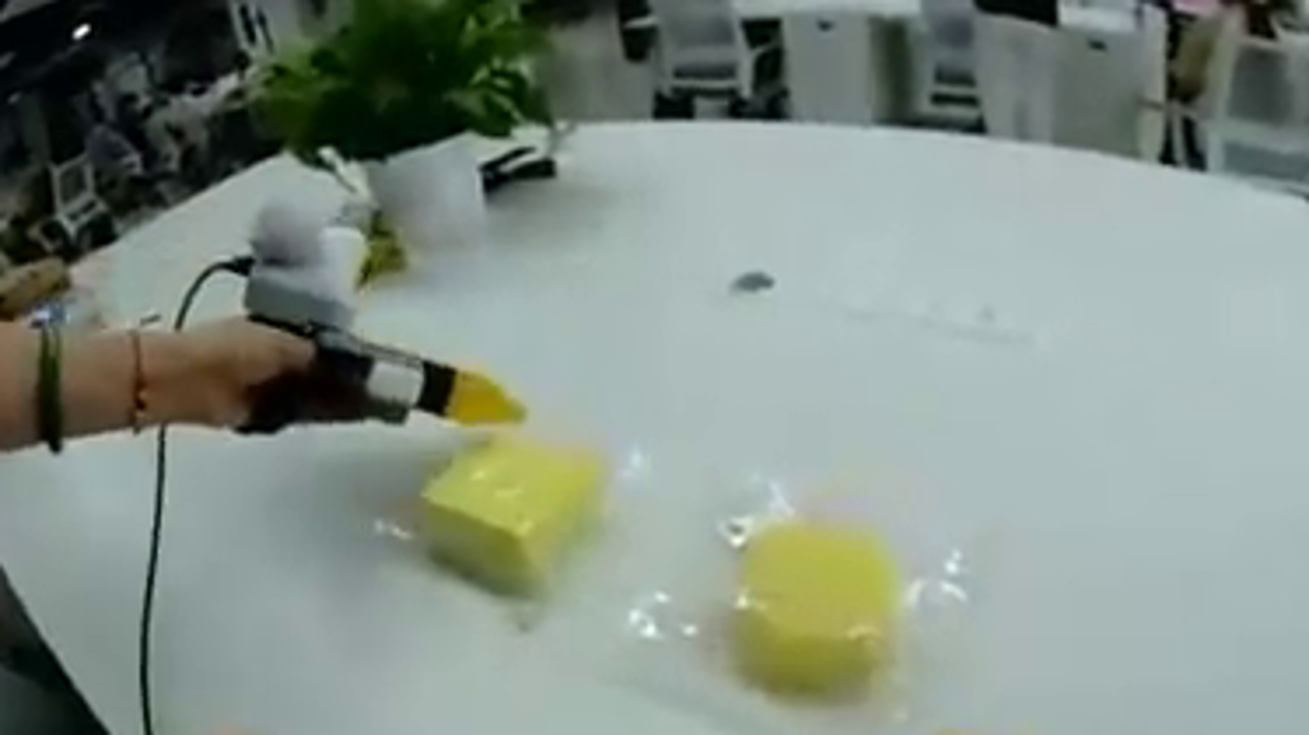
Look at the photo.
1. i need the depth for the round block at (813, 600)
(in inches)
About 12.2 in.
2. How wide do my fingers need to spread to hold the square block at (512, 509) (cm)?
About 9.4 cm.
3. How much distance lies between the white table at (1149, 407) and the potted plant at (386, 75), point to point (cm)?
About 80.2 cm.
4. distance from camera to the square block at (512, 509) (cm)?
About 39.3 cm.
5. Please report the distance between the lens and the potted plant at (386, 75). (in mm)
About 746 mm.
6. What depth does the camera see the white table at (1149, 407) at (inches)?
About 16.0 in.
